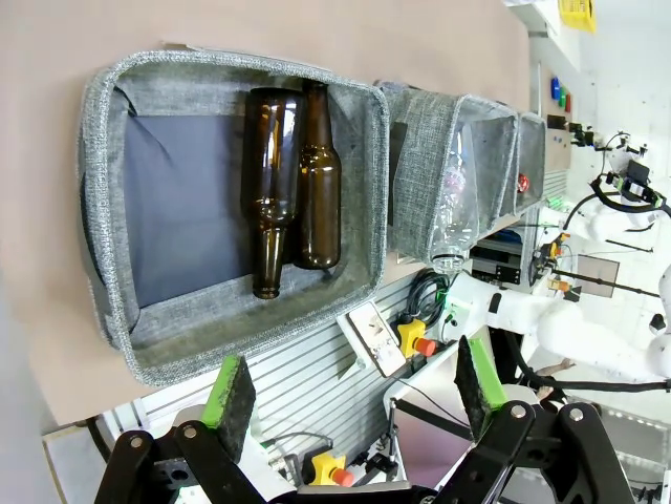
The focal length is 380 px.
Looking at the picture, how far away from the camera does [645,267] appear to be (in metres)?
2.646

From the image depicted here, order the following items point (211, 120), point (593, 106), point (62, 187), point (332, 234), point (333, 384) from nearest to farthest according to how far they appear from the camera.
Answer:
1. point (62, 187)
2. point (211, 120)
3. point (332, 234)
4. point (333, 384)
5. point (593, 106)

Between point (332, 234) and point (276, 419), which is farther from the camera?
point (276, 419)

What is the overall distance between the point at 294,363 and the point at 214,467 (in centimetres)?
60.4

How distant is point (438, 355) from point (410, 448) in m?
0.272

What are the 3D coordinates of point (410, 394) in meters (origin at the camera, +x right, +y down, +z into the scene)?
(0.180, 0.337, 0.889)

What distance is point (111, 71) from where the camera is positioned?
0.169m

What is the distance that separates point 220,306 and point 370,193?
0.637ft

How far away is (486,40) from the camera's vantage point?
2.254 ft

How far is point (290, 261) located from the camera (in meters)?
0.406

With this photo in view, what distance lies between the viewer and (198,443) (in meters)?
0.089

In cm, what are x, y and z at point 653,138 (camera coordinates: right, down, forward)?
(275.4, -104.2, 236.7)

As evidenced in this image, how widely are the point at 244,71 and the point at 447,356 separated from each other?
912mm

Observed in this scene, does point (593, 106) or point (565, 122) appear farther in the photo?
point (593, 106)

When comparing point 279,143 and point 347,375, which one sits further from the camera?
point 347,375

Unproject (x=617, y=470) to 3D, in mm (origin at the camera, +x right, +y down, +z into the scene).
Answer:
(69, 53, 65)

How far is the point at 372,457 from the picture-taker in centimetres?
94.2

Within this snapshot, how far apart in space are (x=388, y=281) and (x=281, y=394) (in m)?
0.287

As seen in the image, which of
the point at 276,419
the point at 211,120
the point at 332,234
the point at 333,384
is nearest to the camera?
the point at 211,120

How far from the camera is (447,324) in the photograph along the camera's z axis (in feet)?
3.440

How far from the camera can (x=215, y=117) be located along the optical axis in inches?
12.03

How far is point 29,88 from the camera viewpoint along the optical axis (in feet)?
0.614

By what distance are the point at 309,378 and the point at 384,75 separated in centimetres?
54.8
